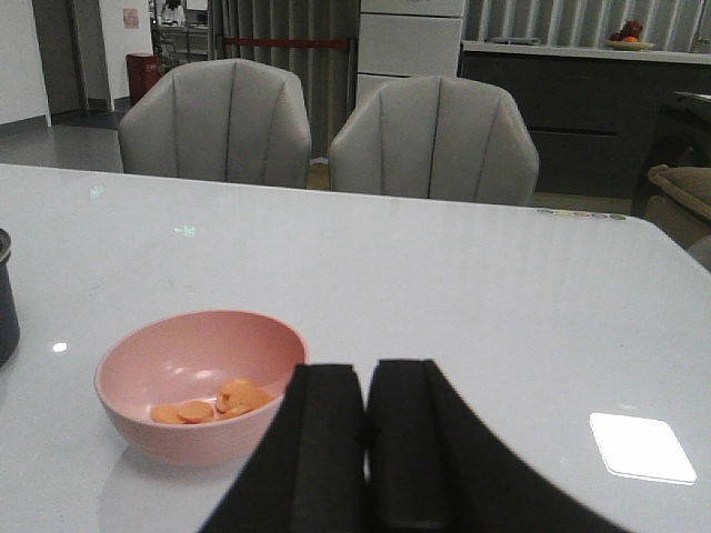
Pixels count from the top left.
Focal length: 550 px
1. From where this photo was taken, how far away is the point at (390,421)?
0.099 m
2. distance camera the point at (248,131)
1.433 m
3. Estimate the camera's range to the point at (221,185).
0.934 m
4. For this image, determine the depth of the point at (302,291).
0.588 m
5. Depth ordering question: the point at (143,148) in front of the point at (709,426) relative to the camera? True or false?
false
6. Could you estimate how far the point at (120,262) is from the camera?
0.632 m
